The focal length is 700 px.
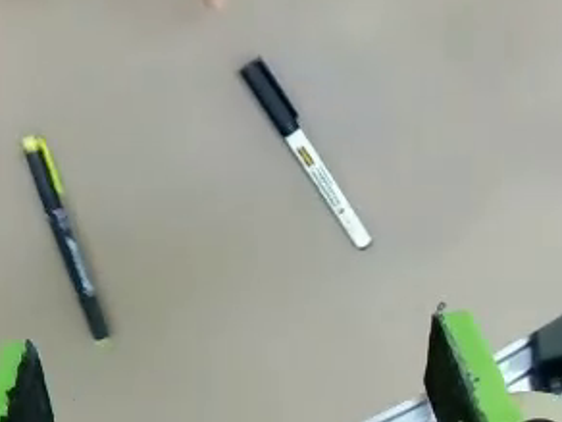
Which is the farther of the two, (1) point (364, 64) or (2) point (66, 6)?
(1) point (364, 64)

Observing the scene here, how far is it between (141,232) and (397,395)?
210 millimetres

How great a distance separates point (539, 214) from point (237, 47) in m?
0.243

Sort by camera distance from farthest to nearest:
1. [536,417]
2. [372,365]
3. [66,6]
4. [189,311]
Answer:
[372,365]
[189,311]
[66,6]
[536,417]

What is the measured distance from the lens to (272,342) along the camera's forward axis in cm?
44.6

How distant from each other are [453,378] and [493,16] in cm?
37.8

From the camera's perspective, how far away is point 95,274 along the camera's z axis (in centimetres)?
41.6

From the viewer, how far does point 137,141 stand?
1.344ft

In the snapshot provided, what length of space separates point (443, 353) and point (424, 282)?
33.7cm

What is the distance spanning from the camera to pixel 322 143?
0.434 m

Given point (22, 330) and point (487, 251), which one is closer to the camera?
point (22, 330)

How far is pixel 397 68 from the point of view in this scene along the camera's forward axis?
43.8 centimetres

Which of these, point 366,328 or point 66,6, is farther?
point 366,328

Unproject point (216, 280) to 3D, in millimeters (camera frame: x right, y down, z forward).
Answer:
(-39, 43, 432)

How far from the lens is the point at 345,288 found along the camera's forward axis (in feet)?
1.481

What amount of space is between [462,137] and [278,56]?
0.136 m

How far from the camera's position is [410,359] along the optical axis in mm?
470

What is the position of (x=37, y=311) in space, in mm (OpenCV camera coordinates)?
(-149, 65, 412)

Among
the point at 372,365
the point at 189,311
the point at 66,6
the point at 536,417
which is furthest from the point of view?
the point at 372,365

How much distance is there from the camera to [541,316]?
1.604 ft

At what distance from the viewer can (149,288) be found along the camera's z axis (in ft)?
1.392

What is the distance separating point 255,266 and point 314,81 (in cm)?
12.1

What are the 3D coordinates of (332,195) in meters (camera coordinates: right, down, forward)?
(0.032, -0.009, 0.435)
